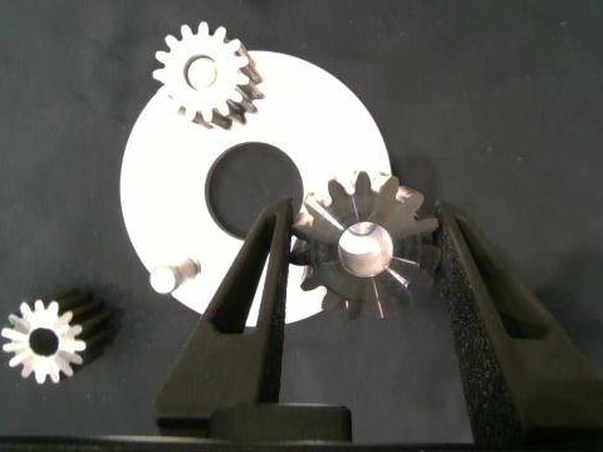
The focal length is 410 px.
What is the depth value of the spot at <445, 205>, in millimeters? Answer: 112 mm
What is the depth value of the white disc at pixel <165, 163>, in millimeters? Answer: 206 mm
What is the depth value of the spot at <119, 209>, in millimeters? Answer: 220 mm
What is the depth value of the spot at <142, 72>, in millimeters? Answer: 211 mm
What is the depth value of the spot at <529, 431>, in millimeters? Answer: 61 mm
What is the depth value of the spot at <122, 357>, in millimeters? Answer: 229 mm
